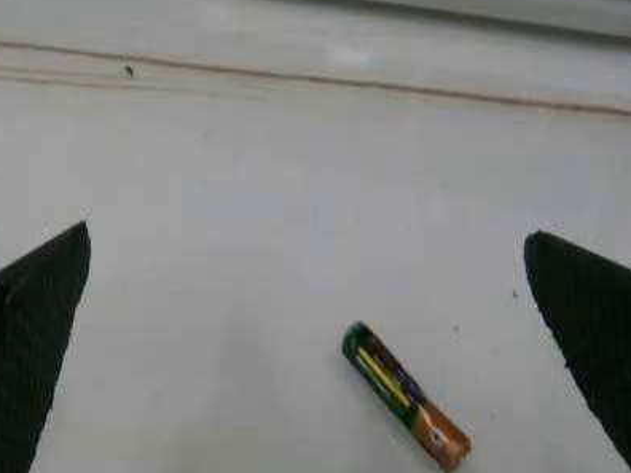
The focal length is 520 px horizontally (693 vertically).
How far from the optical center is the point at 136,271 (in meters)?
0.189

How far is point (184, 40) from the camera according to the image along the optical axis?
296 mm

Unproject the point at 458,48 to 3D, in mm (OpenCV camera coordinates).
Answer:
(78, -78, 297)

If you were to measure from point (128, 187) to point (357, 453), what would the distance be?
0.426ft

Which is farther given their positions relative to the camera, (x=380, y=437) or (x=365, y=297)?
(x=365, y=297)

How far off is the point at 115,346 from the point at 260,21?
0.632 ft

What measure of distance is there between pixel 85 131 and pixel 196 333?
0.381ft

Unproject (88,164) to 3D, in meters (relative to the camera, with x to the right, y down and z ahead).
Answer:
(-0.104, -0.025, 0.224)

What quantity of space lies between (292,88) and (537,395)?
0.521 ft

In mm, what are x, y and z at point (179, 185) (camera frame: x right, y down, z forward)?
(-60, -17, 219)

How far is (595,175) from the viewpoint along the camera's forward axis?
235 mm

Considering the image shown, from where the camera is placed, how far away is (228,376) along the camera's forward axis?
0.165 meters

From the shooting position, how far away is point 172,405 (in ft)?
0.516

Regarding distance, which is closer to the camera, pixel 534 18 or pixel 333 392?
pixel 333 392

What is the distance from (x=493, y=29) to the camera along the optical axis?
0.309m

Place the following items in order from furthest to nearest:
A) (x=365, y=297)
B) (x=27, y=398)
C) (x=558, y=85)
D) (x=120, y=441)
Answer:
1. (x=558, y=85)
2. (x=365, y=297)
3. (x=120, y=441)
4. (x=27, y=398)

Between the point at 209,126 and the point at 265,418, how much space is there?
0.412ft

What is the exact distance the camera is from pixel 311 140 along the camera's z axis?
0.793 ft

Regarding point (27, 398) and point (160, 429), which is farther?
point (160, 429)

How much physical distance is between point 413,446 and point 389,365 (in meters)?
0.019

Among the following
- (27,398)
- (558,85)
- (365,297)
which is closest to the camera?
(27,398)

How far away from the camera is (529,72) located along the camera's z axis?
284 millimetres

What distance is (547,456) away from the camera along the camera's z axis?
15.6 centimetres
